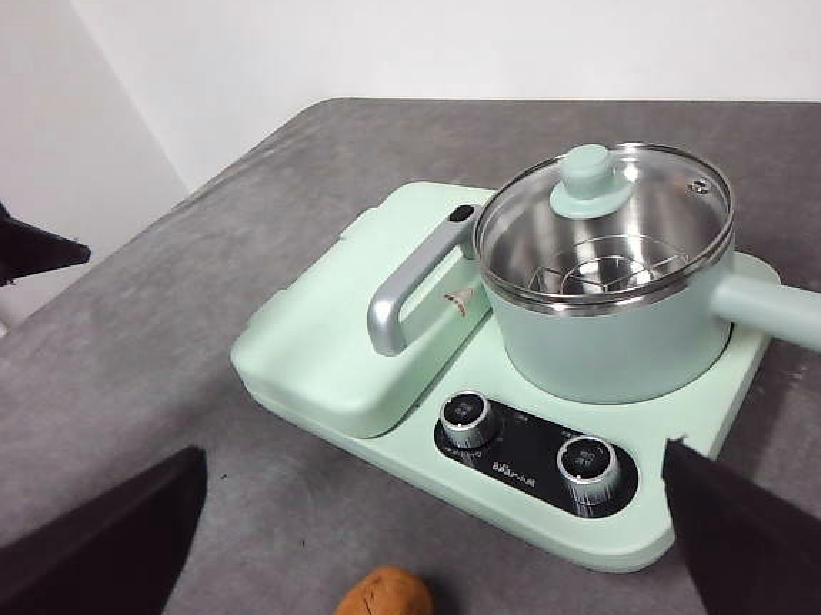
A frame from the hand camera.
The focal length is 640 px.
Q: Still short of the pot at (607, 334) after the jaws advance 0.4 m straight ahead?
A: No.
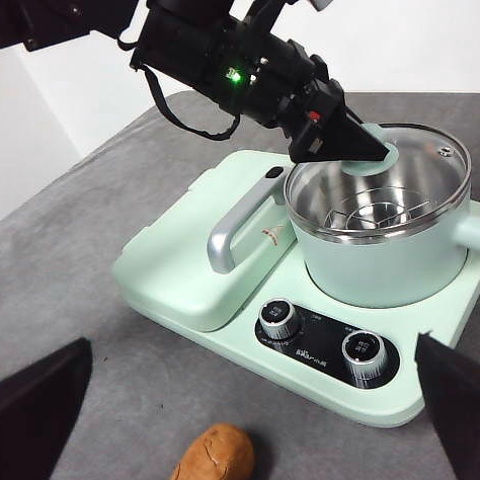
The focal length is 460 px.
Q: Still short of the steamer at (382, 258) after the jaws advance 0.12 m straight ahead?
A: Yes.
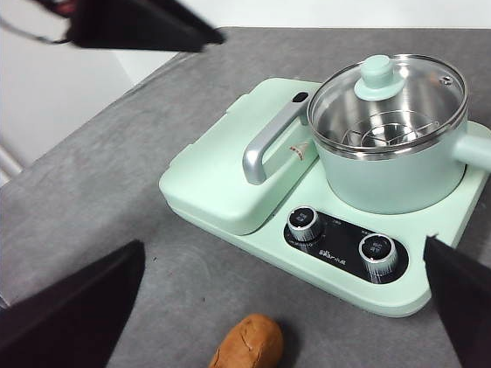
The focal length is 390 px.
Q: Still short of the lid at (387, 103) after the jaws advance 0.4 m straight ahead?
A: No.
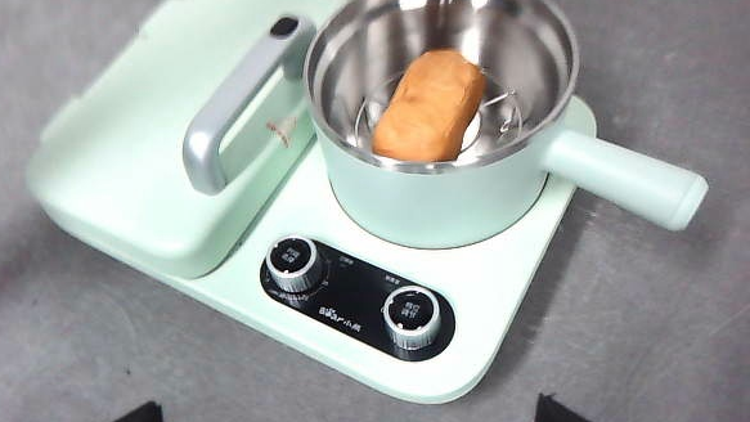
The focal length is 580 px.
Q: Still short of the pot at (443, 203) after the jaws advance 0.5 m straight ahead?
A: No.
